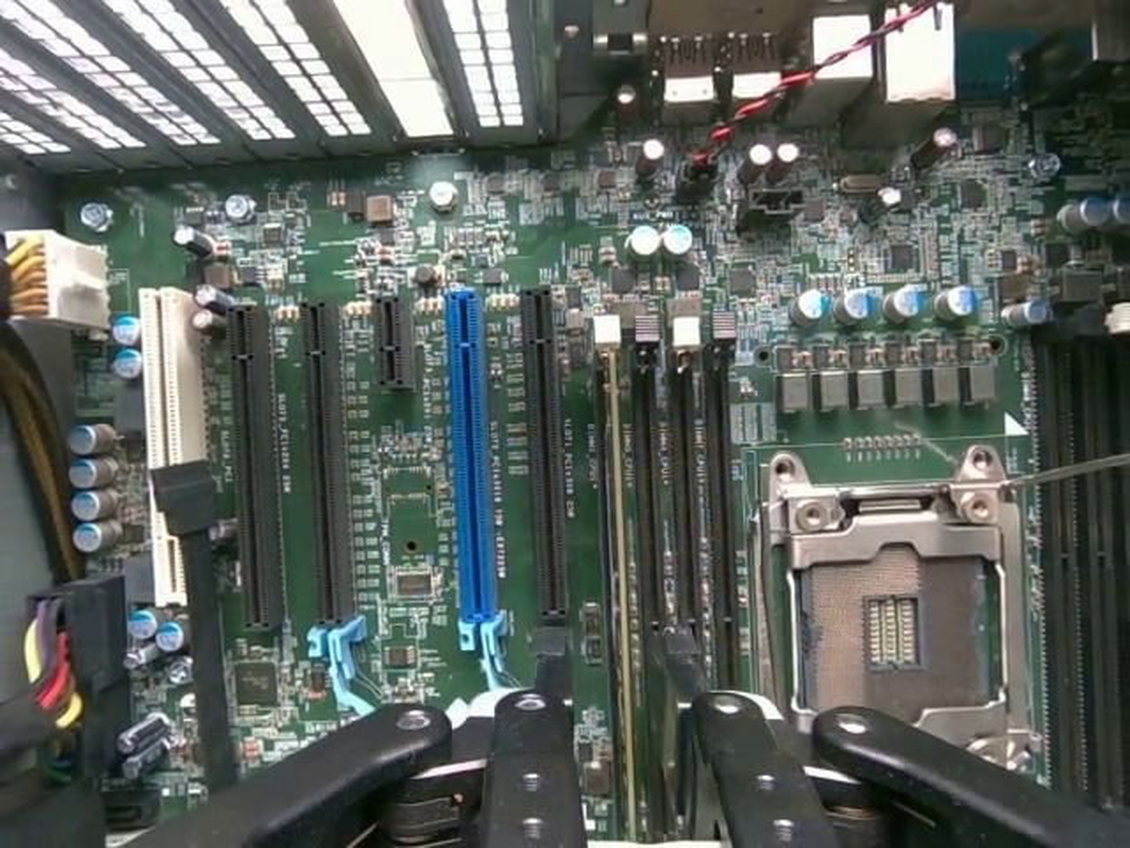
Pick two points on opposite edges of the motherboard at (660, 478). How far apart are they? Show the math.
Actual span ≈ 26.7 cm
Edges: (93, 512), (1034, 457)
Span in the image = √((1034 − 93)² + (512 − 457)²) = 943 px
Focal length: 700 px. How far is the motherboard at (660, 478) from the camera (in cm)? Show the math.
Distance = focal length × actual span / span in the image = 700 × 26.7 / 943 = 19.8 cm
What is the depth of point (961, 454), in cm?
19.6
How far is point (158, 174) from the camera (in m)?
0.20
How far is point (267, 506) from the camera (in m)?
0.20
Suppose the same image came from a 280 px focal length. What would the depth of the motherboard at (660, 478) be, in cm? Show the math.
Distance = focal length × actual span / span in the image = 280 × 26.7 / 943 = 7.9 cm
